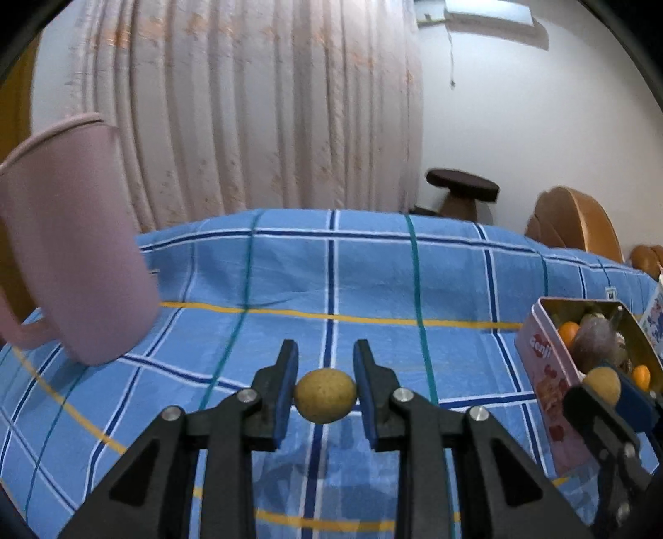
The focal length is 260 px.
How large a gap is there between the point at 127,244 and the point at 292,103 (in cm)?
105.4

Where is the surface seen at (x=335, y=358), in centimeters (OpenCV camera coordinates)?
(0.8, 5.6, 18.6)

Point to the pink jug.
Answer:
(70, 257)

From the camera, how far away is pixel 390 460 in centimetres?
12.0

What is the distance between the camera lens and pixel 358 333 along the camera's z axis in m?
0.202

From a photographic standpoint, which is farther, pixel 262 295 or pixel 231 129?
pixel 231 129

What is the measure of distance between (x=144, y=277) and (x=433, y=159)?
2.493m

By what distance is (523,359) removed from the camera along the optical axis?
167 mm

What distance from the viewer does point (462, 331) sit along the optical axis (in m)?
0.199

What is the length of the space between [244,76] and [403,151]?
1471mm

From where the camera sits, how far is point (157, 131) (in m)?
0.559

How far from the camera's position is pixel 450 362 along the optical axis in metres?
0.176

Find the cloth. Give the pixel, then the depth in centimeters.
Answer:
(373, 282), 22.4 centimeters

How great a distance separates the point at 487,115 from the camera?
1.514 metres

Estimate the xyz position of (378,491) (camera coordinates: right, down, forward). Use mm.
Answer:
(30, 116, 104)

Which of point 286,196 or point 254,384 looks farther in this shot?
point 286,196

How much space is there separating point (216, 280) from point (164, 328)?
0.073m

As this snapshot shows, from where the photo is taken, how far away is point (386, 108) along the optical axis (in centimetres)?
148.0

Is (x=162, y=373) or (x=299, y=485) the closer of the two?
(x=299, y=485)
